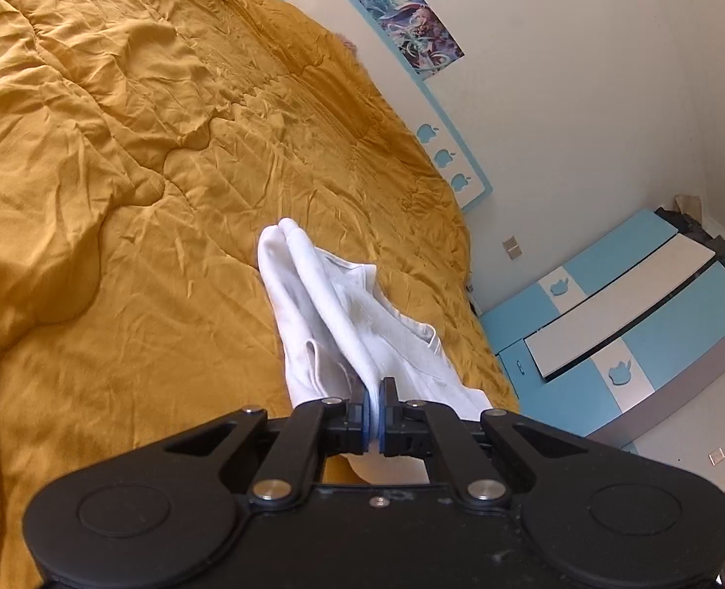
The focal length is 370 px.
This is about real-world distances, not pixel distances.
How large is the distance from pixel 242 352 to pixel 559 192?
233.3 centimetres

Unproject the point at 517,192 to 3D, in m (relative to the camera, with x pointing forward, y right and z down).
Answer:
(2.033, 0.932, -0.619)

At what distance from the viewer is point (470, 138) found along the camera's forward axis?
182.7 centimetres

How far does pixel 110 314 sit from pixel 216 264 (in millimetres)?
108

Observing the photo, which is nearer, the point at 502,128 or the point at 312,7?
the point at 312,7

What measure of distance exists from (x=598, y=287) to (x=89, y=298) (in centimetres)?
246.6

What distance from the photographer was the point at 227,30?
65.3 centimetres

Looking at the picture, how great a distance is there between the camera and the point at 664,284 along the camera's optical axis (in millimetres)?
1646

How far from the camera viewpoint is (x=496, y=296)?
249.8 cm

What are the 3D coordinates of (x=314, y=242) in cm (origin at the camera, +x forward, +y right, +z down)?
(42.5, -5.5, -6.0)

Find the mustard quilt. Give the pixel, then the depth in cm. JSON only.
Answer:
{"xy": [125, 172], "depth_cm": 20.0}

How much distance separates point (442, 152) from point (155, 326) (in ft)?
6.221

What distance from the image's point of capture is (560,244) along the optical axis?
2.266 m

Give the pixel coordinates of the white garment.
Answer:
(321, 314)

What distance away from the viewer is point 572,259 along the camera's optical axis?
2.297m

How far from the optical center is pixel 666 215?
76.56 inches

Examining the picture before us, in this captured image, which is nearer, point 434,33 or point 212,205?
point 212,205

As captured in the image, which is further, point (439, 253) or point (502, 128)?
point (502, 128)

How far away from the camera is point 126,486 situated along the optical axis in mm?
53
